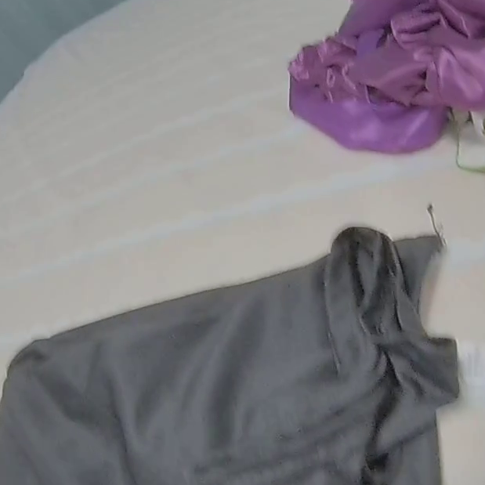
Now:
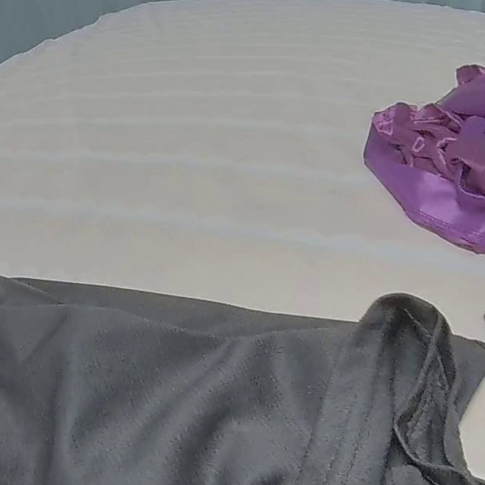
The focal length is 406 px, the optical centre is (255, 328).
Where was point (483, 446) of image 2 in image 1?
[453, 318]
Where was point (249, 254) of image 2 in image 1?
[223, 236]
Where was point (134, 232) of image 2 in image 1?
[128, 257]
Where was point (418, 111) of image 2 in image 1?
[321, 47]
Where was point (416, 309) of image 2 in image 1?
[361, 234]
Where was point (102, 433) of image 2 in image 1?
[155, 417]
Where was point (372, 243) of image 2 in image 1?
[318, 184]
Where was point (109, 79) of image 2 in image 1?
[57, 130]
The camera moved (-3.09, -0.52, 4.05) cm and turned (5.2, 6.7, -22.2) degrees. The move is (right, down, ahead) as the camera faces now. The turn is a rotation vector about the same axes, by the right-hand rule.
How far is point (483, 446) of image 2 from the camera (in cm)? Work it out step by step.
In image 1: (453, 318)
Lens distortion: too large to triangulate
Estimated depth ≈ 15.9 cm
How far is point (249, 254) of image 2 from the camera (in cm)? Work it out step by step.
In image 1: (223, 236)
Lens distortion: small
Corrected for the turn = (223, 236) rotated by (-5.2, -6.7, 22.2) degrees = (207, 258)
Disparity in x = 207 − 249 = -42 px
Pixels from centre = 207 − 255 = -48 px
Depth = (focal length × move right − pixels from centre × move ahead) / disparity = (406 × (-3.09) − (-48) × 4.05) / (-42) = (-1254.54 − (-194.4)) / (-42) = -1060.14 / (-42) = 25.2 cm
